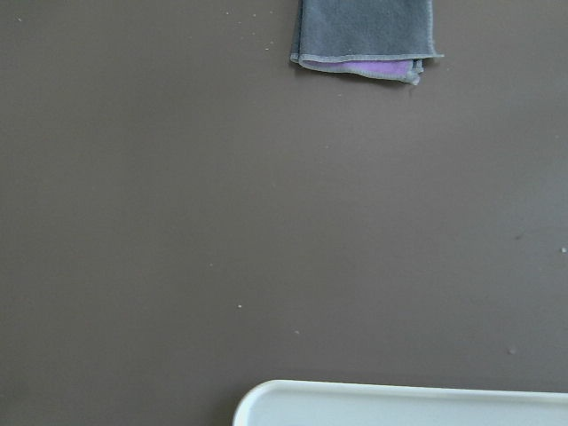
(1) How long would a straight line from pixel (373, 130) to pixel (378, 395) be (millimeters)?
Solution: 225 mm.
(2) Range to pixel (166, 317) (millimeters)?
Solution: 341 mm.
(3) the depth at pixel (392, 170) (millimeters)?
Solution: 366 mm.
(4) Is pixel (378, 395) out past 100 mm from the camera? (Y/N)
Solution: Y.
(5) Need the closer of pixel (416, 77) and pixel (280, 395) to the camera.
Solution: Pixel (280, 395).
(6) Camera-to-pixel (373, 130) range (millimeters)?
Solution: 375 mm.
(7) Pixel (218, 335) is how far from the camera (millimeters)?
Solution: 336 mm.
